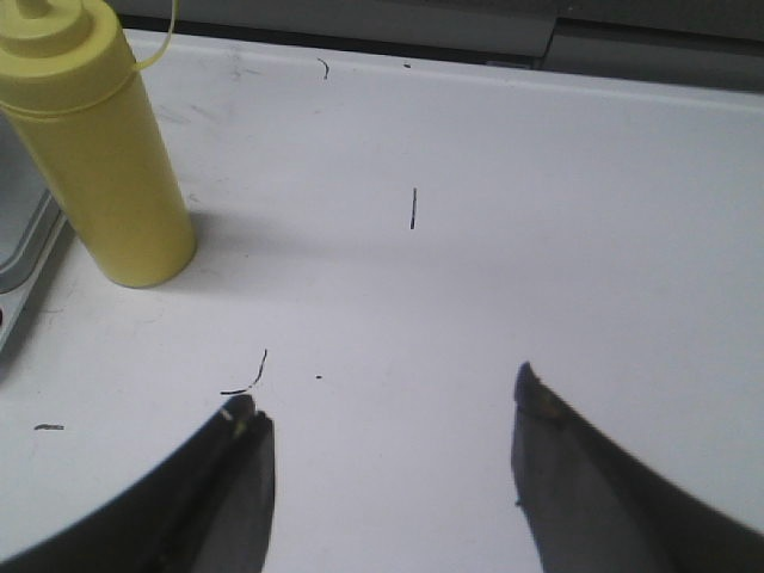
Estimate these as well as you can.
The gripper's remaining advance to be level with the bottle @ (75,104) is 16.3 cm.
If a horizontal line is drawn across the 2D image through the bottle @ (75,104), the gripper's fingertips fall below it.
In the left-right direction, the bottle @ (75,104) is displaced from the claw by 13.3 cm left.
